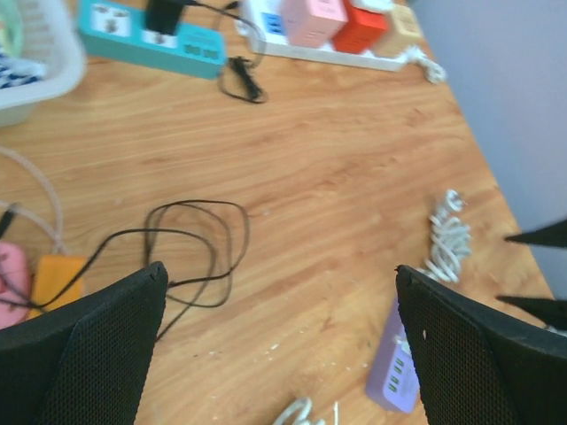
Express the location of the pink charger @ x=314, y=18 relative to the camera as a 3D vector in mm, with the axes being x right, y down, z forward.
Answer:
43, -252, 483
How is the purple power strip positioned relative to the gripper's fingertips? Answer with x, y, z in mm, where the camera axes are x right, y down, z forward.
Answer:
128, 179, 285
